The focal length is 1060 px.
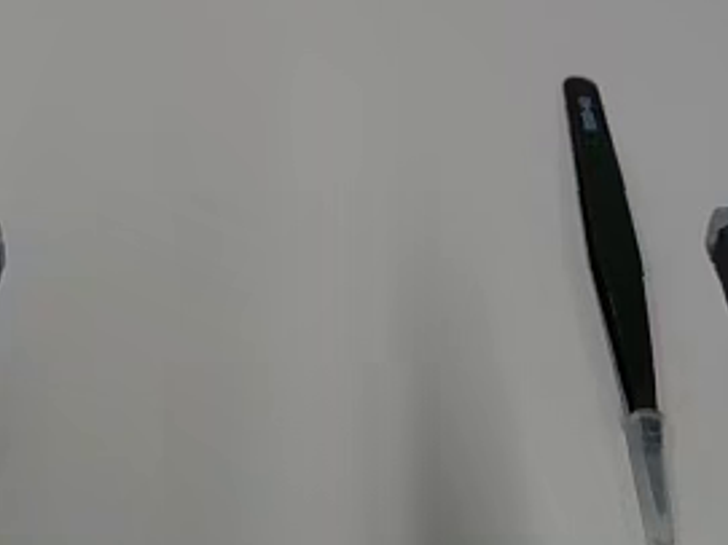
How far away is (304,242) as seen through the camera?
209 mm

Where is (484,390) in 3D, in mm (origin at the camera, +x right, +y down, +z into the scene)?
(21, 20, 191)

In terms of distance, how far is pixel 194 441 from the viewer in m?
0.174

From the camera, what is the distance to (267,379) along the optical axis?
7.29 inches

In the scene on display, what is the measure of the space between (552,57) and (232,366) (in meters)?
0.124

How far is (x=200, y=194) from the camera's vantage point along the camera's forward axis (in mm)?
213

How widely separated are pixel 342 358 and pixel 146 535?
0.047m

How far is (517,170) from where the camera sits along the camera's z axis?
231mm

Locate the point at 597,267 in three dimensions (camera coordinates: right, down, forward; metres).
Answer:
(0.045, -0.001, 0.213)

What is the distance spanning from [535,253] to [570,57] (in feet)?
0.233

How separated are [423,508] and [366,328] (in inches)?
1.43

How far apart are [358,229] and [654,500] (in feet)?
0.240

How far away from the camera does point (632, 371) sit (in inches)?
7.74

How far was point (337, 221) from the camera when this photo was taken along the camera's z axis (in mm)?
214

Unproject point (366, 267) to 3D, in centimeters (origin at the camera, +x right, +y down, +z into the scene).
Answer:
(0.0, -0.1, 20.6)

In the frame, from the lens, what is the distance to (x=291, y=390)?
18.5 centimetres

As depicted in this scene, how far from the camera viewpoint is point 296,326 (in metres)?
0.194
